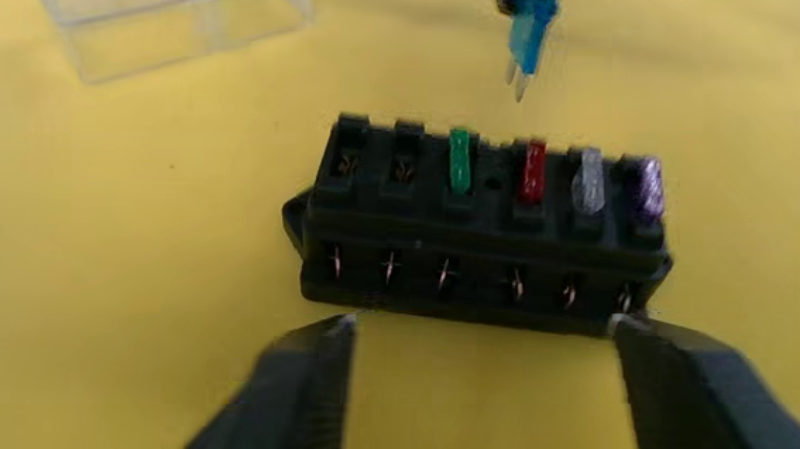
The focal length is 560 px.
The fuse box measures 48 mm across.
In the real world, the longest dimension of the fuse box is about 105 mm.
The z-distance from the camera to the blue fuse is 111 mm.
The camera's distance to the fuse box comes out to 136 mm.
